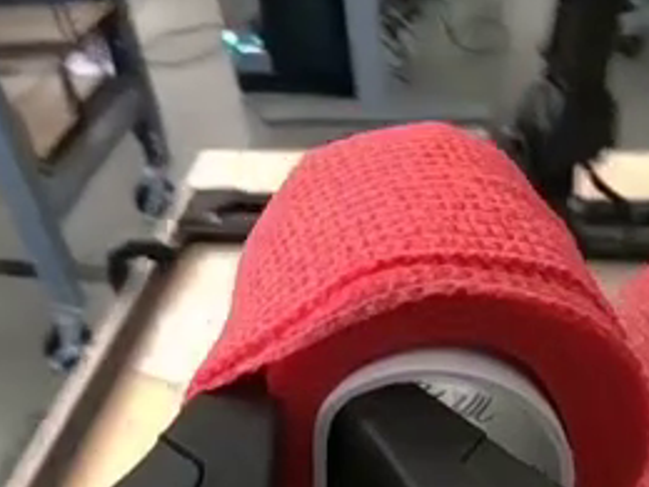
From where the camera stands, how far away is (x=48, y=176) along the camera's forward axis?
1.682m

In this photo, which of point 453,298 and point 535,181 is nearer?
point 453,298

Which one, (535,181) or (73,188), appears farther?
(73,188)

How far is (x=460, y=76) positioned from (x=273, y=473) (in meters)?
2.643

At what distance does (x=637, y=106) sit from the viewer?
7.847 ft

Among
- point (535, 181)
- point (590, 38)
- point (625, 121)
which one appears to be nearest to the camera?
point (590, 38)

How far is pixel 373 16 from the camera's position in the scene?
7.576ft

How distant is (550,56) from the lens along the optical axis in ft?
2.161

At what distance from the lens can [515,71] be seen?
8.544 ft

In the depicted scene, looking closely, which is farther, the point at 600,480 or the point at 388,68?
the point at 388,68

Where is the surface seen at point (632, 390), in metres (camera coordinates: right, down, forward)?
(0.035, 0.017, 0.098)

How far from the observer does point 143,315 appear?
0.791 m

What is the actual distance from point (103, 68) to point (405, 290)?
2.033m

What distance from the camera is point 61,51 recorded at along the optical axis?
173.1 cm

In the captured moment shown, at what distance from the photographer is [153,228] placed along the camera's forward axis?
7.198ft

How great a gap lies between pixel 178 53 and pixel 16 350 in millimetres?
1483

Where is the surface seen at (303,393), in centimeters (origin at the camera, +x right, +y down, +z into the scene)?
(-0.3, 1.7, 9.1)

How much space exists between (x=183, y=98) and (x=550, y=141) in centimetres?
221.9

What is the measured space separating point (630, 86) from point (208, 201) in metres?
1.894

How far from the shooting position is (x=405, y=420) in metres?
0.080

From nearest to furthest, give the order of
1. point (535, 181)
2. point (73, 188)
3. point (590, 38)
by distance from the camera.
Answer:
point (590, 38), point (535, 181), point (73, 188)

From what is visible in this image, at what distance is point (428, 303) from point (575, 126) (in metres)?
0.634

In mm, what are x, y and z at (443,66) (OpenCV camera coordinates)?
(371, -573, 2680)
